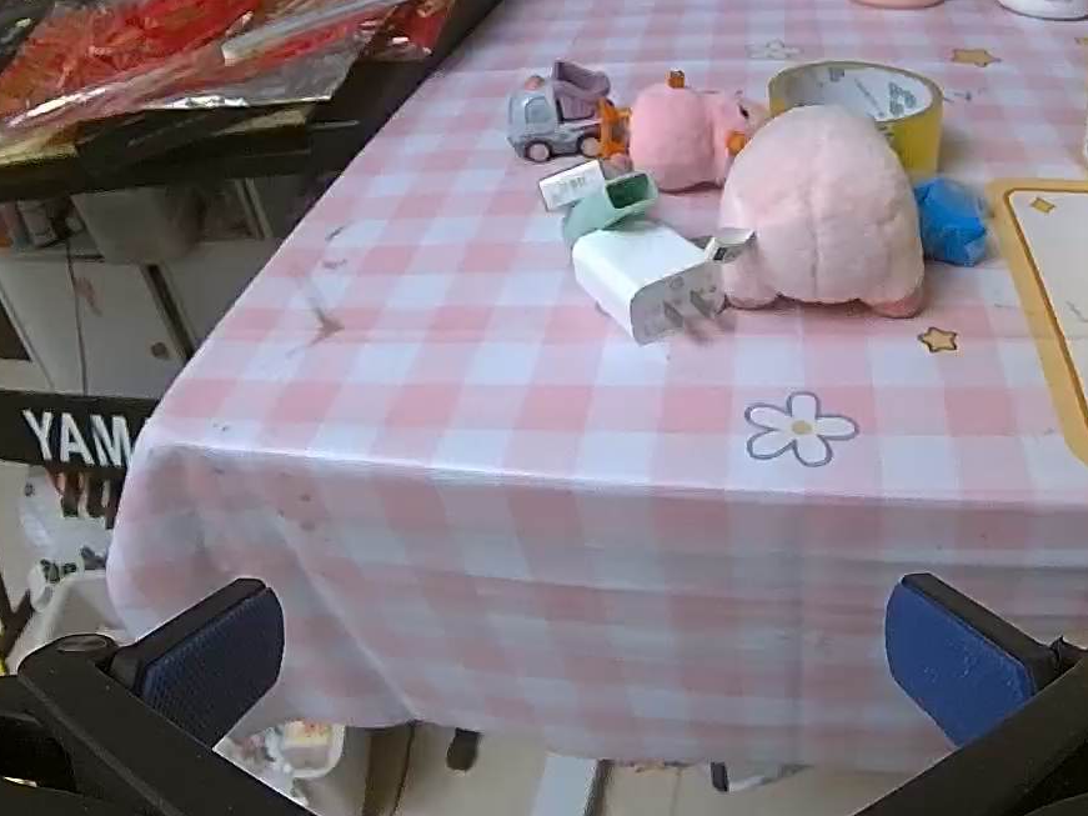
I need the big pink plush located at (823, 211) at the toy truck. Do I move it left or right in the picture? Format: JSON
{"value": "left"}

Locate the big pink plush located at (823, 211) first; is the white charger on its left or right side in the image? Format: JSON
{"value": "left"}

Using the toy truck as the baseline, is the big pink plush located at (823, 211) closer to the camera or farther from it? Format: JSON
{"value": "closer"}

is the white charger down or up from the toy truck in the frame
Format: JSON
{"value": "down"}

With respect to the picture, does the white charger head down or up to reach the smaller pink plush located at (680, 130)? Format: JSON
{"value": "up"}

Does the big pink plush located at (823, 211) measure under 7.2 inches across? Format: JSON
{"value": true}

